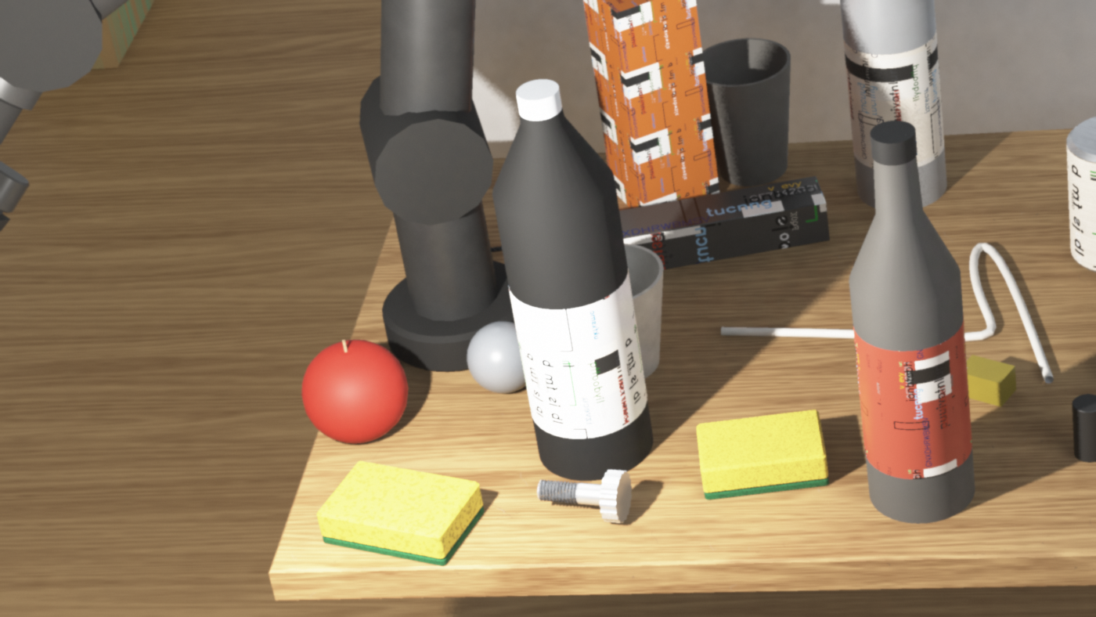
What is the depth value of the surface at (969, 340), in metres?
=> 2.07 metres
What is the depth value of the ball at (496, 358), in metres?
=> 2.07 metres
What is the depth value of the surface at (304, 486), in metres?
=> 2.04 metres
